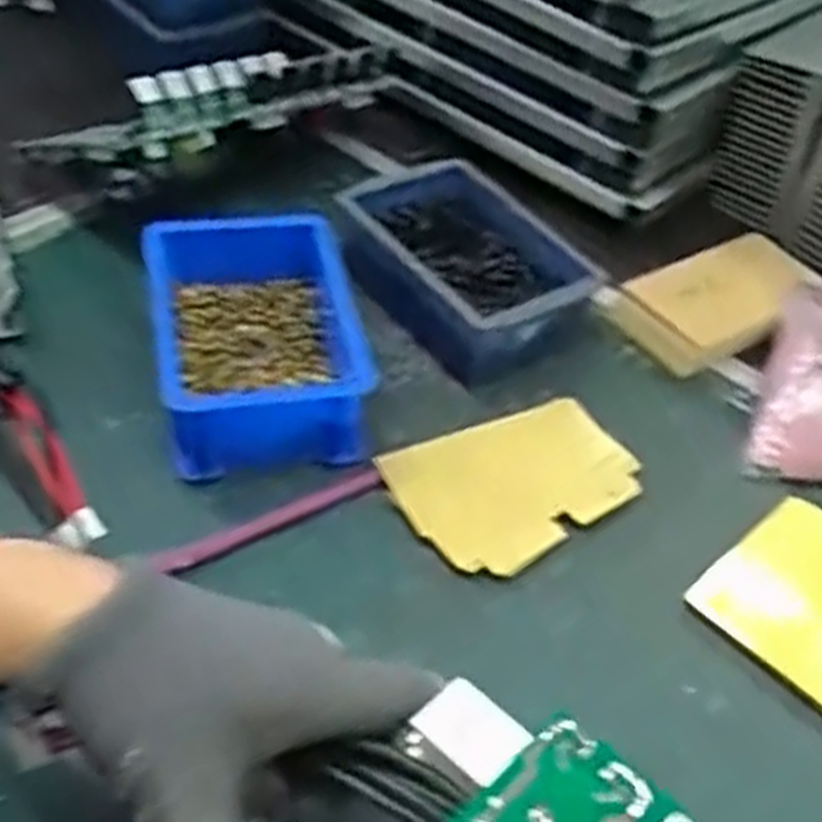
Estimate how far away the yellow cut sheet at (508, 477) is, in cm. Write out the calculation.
Edges: (411, 527), (634, 456)
True size ~ 11.7 cm
Size in the image = sqrt((634 - 411)**2 + (527 - 456)**2) = 234 px
Focal length ~ 1060 px
Distance from the camera = focal length * true size / size in the image = 1060 * 11.7 / 234 = 53.0 cm
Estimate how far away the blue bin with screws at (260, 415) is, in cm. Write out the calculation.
Edges: (258, 216), (258, 467)
True size ~ 13.0 cm
Size in the image = 467 - 216 = 251 px
Distance from the camera = focal length * true size / size in the image = 1060 * 13.0 / 251 = 54.9 cm
